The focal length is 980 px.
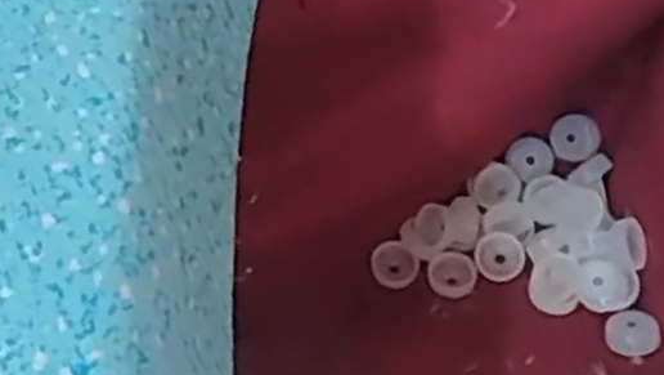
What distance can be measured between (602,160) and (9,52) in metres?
0.23

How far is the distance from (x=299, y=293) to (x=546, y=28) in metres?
0.12

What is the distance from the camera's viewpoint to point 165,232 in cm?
17.0

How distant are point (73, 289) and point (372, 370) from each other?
0.18m

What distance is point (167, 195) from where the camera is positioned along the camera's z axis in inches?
6.78

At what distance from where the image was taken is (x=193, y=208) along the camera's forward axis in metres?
0.18

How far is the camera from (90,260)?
0.16 m

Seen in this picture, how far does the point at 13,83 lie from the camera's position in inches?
6.59

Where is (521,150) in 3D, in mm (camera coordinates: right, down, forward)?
(68, -14, 356)

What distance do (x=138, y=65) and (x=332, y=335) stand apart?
18.0 cm

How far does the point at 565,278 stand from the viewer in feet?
1.10

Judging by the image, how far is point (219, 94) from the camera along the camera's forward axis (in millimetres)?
196

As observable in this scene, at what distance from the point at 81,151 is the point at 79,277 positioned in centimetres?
2.2

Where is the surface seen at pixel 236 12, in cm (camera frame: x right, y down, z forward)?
(-2.0, -3.7, 20.3)

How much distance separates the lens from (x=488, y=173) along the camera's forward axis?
1.168 feet

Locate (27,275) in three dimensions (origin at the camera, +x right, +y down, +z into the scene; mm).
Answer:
(-49, 14, 157)

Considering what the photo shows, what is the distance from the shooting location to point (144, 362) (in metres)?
0.16

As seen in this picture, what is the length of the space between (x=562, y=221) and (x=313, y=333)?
0.304 feet
